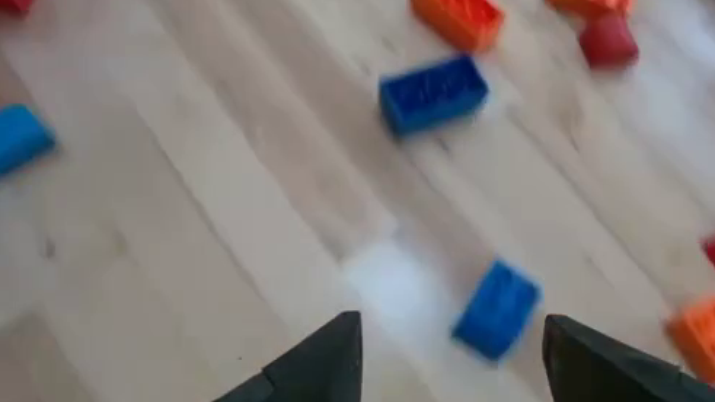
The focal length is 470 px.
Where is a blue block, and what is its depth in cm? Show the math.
Location: (436, 93)
Edge pixels: (382, 111), (482, 80)
Apparent size = sqrt((482 - 382)**2 + (111 - 80)**2) = 105 px
True size ~ 6.8 cm
Depth = focal length * true size / apparent size = 470 * 6.8 / 105 = 30.4 cm
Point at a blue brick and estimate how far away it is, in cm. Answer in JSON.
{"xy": [2, 142], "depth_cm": 25.3}
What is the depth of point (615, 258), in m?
0.302
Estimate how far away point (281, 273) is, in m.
0.267
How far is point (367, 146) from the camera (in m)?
0.301
